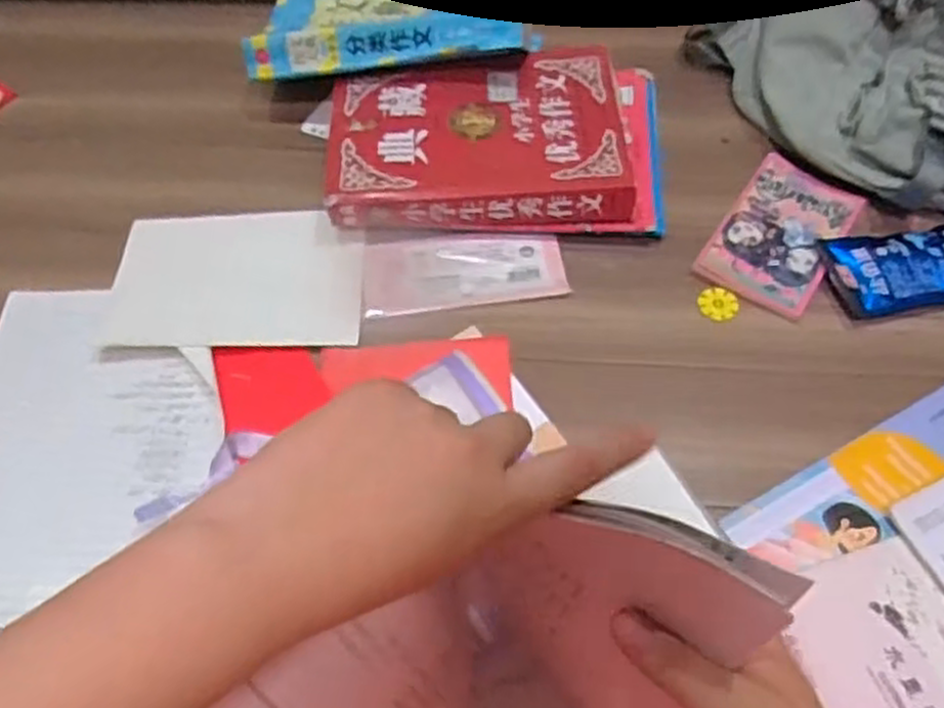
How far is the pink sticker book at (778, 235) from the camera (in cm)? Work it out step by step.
Opposite edges: (812, 176), (742, 298)
Actual span: about 12.0 cm
Span in the image = sqrt((812 - 742)^2 + (298 - 176)^2) = 141 px
Focal length: about 810 px
Distance from the camera = focal length * actual span / span in the image = 810 * 12.0 / 141 = 68.9 cm
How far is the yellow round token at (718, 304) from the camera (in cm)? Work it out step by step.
Opposite edges: (696, 304), (740, 304)
Actual span: about 3.5 cm
Span in the image = 740 - 696 = 44 px
Distance from the camera = focal length * actual span / span in the image = 810 * 3.5 / 44 = 64.4 cm
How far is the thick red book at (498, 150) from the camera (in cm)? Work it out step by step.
Opposite edges: (326, 148), (625, 134)
Actual span: about 27.1 cm
Span in the image = sqrt((625 - 326)^2 + (148 - 134)^2) = 299 px
Distance from the camera = focal length * actual span / span in the image = 810 * 27.1 / 299 = 73.4 cm
